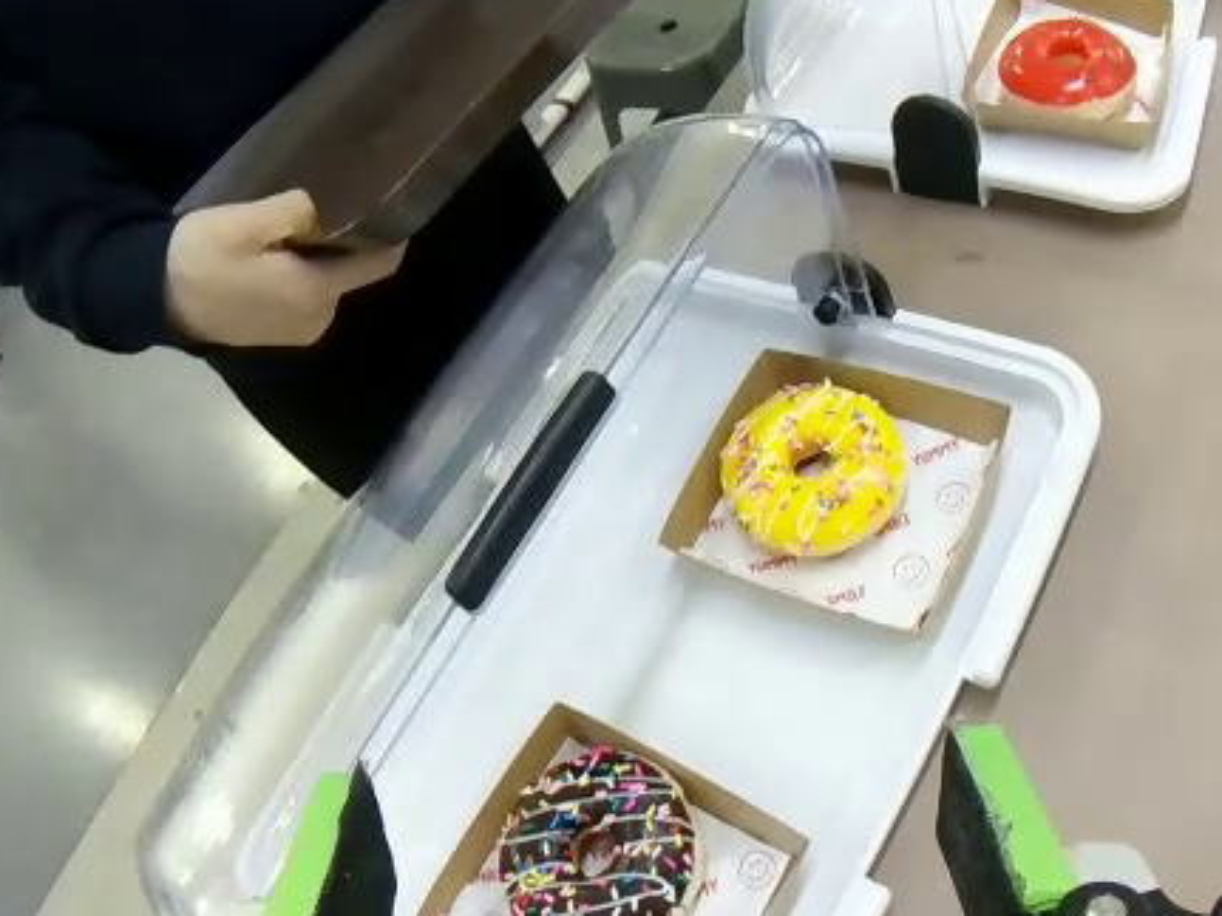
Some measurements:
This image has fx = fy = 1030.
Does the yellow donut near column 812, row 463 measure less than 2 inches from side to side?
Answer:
nope
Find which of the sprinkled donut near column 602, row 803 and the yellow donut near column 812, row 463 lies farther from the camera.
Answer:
the yellow donut
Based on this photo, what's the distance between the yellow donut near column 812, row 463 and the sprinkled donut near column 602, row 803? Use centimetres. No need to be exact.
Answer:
21 centimetres
